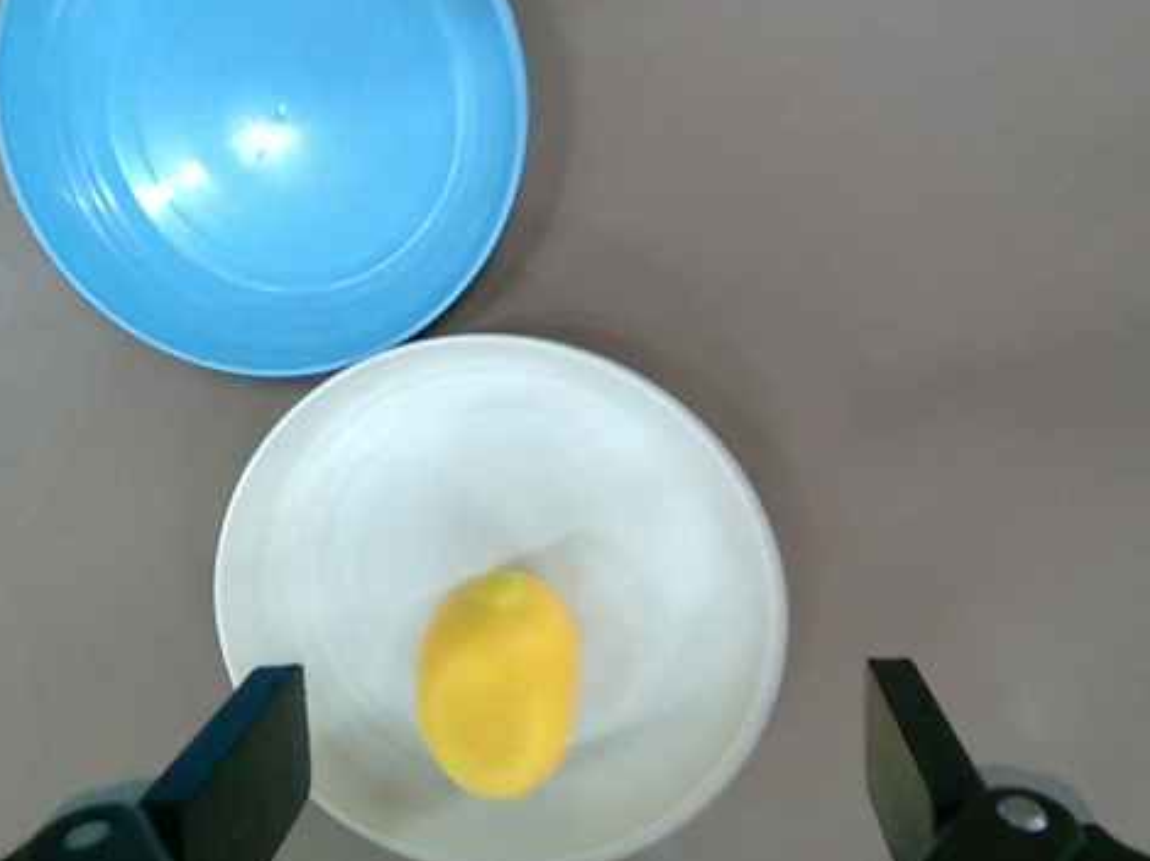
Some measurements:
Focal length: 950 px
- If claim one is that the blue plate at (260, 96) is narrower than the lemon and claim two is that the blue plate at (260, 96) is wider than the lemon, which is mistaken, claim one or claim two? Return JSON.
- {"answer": "claim one"}
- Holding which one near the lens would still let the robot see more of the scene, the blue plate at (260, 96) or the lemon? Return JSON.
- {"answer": "the lemon"}
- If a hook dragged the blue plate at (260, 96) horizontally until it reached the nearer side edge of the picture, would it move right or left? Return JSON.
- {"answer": "left"}
